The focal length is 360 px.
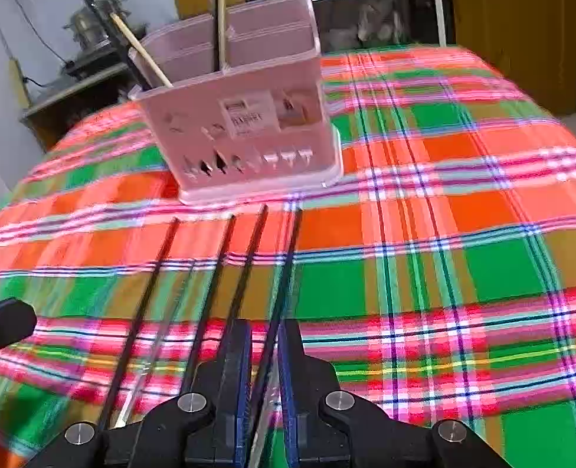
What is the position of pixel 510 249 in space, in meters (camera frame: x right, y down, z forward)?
(0.142, 0.009, 0.199)

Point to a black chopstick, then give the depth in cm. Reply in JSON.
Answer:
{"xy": [285, 281], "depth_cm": 23.1}

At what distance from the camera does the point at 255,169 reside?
29.4 centimetres

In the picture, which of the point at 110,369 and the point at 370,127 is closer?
the point at 110,369

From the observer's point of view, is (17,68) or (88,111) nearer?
(17,68)

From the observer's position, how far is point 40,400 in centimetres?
19.2

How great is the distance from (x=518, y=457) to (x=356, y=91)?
370 mm

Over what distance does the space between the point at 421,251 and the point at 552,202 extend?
0.377ft

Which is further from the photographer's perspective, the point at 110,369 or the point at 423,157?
the point at 423,157

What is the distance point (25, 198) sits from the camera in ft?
1.403

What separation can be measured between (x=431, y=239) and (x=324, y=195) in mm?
93

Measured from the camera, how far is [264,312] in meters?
0.216

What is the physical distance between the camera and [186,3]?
4.543 ft

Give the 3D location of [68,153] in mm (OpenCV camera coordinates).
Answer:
(-351, -133, 500)

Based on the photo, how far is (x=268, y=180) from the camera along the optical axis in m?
0.299

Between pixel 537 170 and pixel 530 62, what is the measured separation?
1655 millimetres

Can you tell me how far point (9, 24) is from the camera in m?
1.041

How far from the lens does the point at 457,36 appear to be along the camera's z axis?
125.6cm
